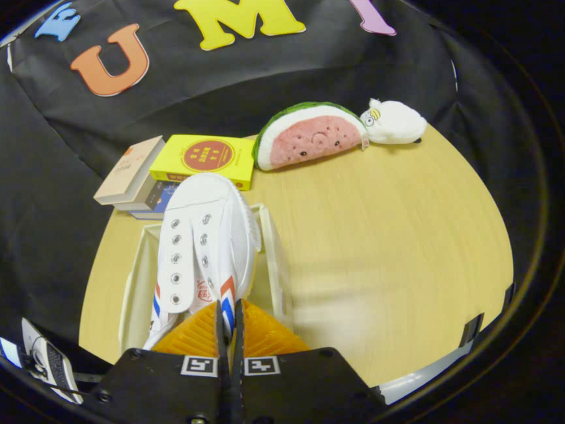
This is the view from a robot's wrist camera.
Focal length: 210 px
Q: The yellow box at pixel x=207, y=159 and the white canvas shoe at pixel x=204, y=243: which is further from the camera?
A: yellow box
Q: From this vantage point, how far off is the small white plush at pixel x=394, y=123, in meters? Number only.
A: 0.439
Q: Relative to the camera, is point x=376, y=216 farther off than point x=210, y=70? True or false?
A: False
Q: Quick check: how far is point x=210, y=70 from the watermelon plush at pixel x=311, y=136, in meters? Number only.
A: 0.427
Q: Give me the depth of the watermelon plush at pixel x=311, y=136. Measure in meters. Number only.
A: 0.448
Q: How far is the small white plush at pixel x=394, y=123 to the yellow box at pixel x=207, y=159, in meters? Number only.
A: 0.504
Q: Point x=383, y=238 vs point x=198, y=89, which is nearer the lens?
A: point x=383, y=238
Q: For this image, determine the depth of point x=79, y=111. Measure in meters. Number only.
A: 0.431
